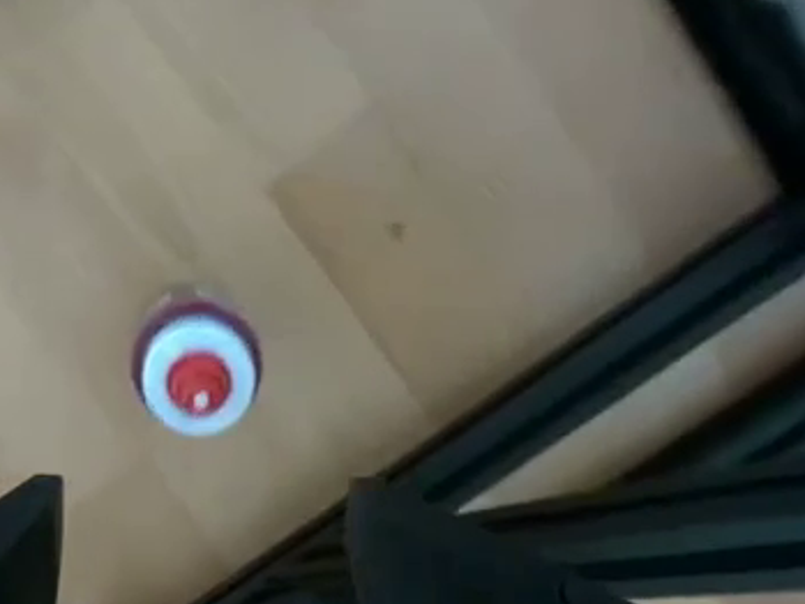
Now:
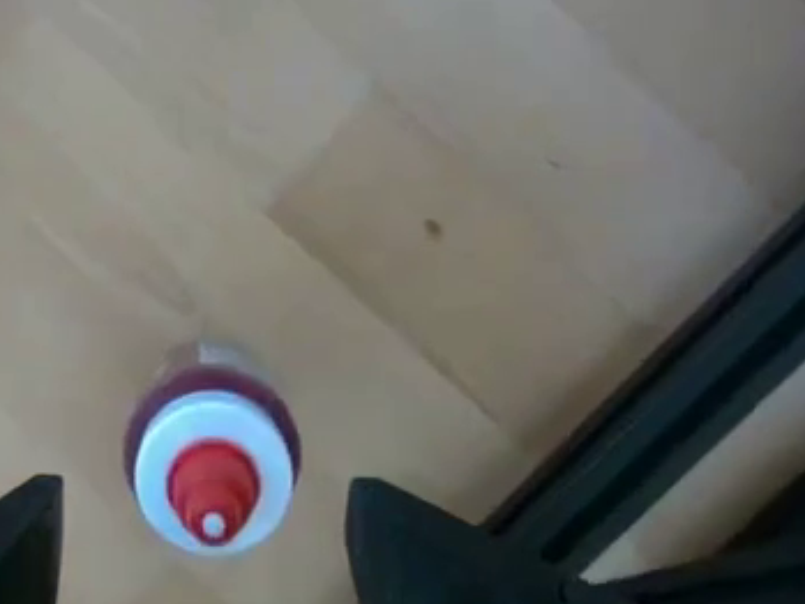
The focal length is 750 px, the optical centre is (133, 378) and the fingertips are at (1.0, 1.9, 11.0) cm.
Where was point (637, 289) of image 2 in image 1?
[544, 302]
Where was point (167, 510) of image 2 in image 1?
[164, 393]
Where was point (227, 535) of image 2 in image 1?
[207, 413]
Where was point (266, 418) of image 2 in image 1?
[243, 343]
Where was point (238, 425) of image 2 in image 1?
[222, 344]
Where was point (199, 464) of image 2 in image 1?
[192, 366]
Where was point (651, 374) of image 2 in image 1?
[531, 377]
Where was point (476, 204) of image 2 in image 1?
[433, 215]
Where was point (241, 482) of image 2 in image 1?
[220, 380]
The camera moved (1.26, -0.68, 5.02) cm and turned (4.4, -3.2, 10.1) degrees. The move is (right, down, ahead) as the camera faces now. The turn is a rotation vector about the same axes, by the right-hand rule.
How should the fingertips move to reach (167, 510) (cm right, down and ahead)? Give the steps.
In image 1: (164, 393)
Lens distortion: small
Without the rotation = (164, 393) rotated by (-4.4, 3.2, -10.1) degrees = (213, 441)
Disparity in y = 441 - 510 = -69 px
Pixels from centre = 441 - 378 = 63 px
Depth = (focal length * move down - pixels from centre * move ahead) / disparity = (750 * (-0.68) - 63 * 5.02) / (-69) = (-510 - 316.26) / (-69) = -826.26 / (-69) = 12.0 cm
Right of the camera = (x - centre x) * depth / focal length = (167 - 133) * 12.0 / 750 = 0.5 cm
Down from the camera = (y - centre y) * depth / focal length = (510 - 378) * 12.0 / 750 = 2.1 cm
From the fingertips = (right, down, depth) - fingertips = (0.5, 2.1, 12.0) - (1.0, 1.9, 11.0) = (-0.5, 0.2, 1.0) cm
Is that point where the fingertips would close? maybe
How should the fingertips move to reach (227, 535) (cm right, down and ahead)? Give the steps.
In image 1: (207, 413)
Lens distortion: small
Without the rotation = (207, 413) rotated by (-4.4, 3.2, -10.1) degrees = (260, 454)
Disparity in y = 454 - 535 = -81 px
Pixels from centre = 454 - 378 = 76 px
Depth = (focal length * move down - pixels from centre * move ahead) / disparity = (750 * (-0.68) - 76 * 5.02) / (-81) = (-510 - 381.52) / (-81) = -891.52 / (-81) = 11.0 cm
Right of the camera = (x - centre x) * depth / focal length = (227 - 133) * 11.0 / 750 = 1.4 cm
Down from the camera = (y - centre y) * depth / focal length = (535 - 378) * 11.0 / 750 = 2.3 cm
From the fingertips = (right, down, depth) - fingertips = (1.4, 2.3, 11.0) - (1.0, 1.9, 11.0) = (0.4, 0.4, 0.0) cm
Is that point where the fingertips would close? yes
